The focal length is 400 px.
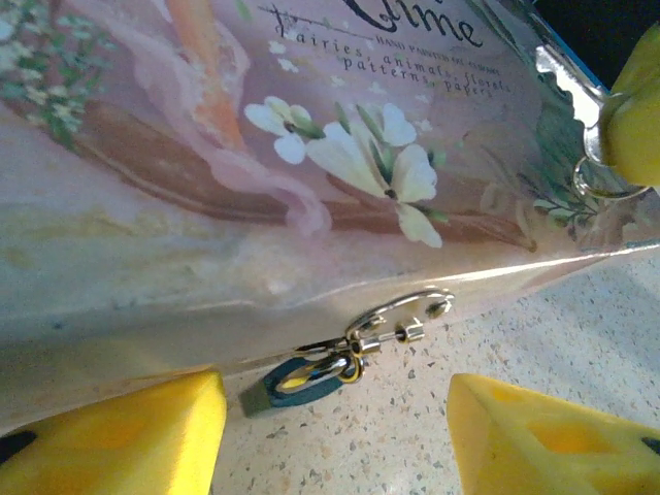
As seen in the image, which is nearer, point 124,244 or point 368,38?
point 124,244

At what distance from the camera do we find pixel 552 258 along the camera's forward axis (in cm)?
8.2

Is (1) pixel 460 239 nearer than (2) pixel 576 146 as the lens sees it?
Yes

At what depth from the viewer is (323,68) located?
0.073 meters

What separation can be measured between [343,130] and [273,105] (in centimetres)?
1.3

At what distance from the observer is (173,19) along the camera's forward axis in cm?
6.0

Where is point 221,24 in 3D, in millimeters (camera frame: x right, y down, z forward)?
(-18, -36, 65)

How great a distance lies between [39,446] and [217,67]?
0.064 m

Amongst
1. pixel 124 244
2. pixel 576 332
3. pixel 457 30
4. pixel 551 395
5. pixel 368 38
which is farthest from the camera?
pixel 576 332

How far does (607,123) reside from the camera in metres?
0.078

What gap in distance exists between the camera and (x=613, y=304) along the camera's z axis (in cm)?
26.0

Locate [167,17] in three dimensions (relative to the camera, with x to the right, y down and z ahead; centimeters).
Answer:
(-2.5, -3.5, 6.0)

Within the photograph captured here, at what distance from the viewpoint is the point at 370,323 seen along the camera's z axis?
0.070m

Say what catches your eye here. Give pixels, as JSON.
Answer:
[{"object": "padlock", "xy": [299, 380]}]

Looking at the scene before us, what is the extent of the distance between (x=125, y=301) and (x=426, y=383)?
0.141 meters

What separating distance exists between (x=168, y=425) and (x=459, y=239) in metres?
0.059

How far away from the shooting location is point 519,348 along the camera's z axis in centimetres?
19.6

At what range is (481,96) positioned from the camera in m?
0.099
